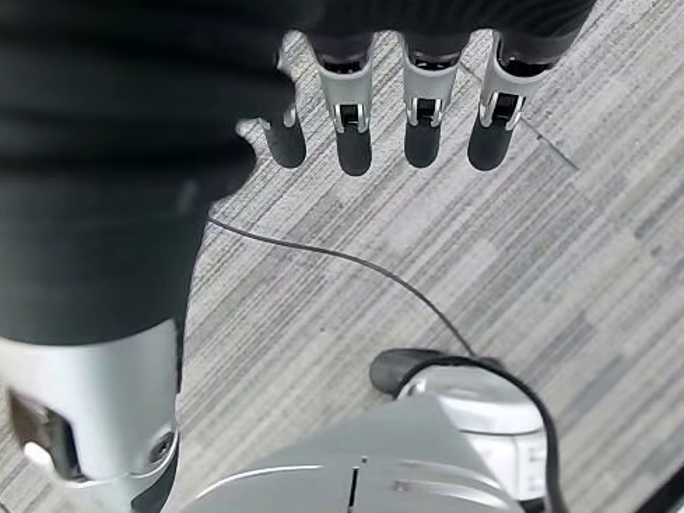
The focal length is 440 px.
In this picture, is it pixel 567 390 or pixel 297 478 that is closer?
pixel 297 478

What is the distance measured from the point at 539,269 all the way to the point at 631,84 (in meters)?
0.272

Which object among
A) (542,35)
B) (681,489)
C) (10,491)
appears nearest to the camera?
(542,35)

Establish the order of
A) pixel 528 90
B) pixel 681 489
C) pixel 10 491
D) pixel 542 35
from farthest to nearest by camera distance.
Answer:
pixel 10 491, pixel 681 489, pixel 528 90, pixel 542 35

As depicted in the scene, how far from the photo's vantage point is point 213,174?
6.5 cm

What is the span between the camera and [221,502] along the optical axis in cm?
13.2

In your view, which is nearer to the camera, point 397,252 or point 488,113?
point 488,113

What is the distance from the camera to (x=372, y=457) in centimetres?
16.9

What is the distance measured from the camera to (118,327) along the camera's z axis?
65 mm

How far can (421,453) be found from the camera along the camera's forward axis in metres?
0.182

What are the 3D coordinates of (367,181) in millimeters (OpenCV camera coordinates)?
(36, -107, 632)

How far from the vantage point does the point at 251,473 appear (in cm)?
15.4

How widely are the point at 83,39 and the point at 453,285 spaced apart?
1.958 ft

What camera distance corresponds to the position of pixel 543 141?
0.604m

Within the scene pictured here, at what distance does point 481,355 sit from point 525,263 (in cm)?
13.9

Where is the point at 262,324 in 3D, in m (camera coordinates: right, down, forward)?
(-0.117, 0.101, 0.639)

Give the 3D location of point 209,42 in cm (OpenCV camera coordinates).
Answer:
(-1.7, -2.7, 5.6)

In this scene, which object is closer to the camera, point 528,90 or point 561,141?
point 528,90

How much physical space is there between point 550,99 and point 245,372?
571 millimetres

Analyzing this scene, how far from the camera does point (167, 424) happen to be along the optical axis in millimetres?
90

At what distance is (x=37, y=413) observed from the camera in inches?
2.76

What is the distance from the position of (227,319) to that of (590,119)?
57.5cm

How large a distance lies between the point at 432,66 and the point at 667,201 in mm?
595
